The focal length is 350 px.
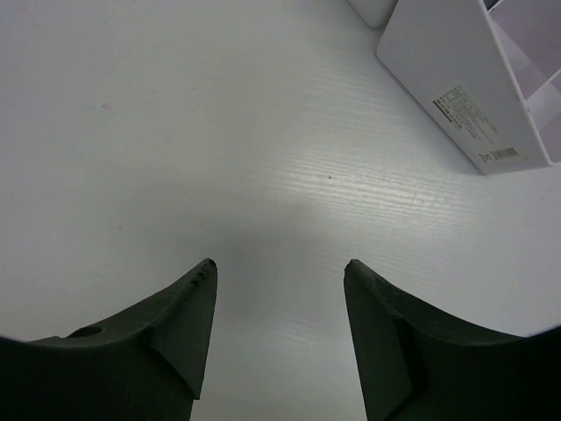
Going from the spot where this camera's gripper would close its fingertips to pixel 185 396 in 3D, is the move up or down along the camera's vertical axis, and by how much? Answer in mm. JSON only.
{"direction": "down", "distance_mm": 30}

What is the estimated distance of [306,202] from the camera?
0.941 ft

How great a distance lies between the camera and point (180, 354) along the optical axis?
0.310 feet

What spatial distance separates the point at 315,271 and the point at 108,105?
0.224m

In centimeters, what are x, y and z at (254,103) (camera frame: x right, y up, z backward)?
(-2.5, 9.0, -28.6)

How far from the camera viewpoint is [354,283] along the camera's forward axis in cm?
12.7

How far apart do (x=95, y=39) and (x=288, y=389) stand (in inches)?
13.39

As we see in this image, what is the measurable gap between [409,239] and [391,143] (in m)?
0.080

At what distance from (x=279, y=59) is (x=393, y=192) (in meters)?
0.145

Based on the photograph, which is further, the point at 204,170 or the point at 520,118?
the point at 204,170

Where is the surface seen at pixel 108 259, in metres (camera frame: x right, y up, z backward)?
(-0.152, -0.040, -0.295)

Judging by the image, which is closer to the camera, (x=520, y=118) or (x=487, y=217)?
(x=520, y=118)

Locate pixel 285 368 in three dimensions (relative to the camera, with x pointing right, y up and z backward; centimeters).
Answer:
(0.0, -13.3, -29.2)

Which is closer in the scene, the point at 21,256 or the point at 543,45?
the point at 543,45

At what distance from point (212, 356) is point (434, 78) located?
0.916 feet

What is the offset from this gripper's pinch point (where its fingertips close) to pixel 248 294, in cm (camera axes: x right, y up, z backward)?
(-2.9, -4.5, -14.3)

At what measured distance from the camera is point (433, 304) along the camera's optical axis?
0.286 meters

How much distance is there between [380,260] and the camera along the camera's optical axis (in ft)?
0.939

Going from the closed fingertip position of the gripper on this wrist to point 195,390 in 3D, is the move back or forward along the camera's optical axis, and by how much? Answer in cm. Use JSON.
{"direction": "back", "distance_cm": 3.9}

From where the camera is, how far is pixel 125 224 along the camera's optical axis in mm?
293

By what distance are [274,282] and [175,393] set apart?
0.201 m

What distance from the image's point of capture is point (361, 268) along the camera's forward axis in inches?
5.02

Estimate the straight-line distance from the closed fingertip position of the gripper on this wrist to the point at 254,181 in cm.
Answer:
14.9

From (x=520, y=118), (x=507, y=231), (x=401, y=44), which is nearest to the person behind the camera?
(x=520, y=118)

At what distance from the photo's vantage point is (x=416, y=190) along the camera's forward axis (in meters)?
0.283

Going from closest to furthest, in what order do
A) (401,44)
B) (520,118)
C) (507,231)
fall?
(520,118) → (401,44) → (507,231)

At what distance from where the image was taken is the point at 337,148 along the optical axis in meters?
0.284
